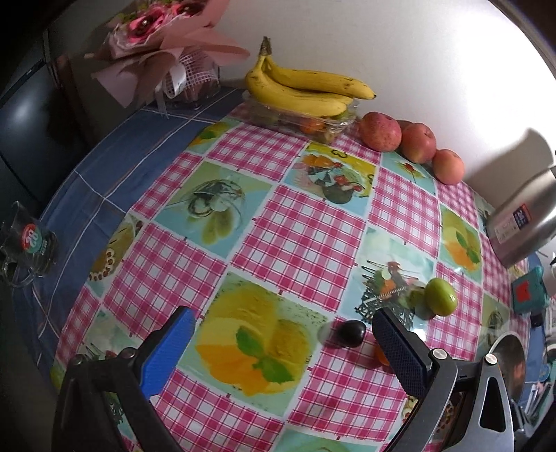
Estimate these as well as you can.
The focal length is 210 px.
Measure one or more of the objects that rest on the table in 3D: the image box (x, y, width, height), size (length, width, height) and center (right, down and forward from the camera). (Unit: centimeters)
- green apple: [424, 278, 34, 38]; [5.0, 3.0, 3.4]; [18.7, 8.1, 18.7] cm

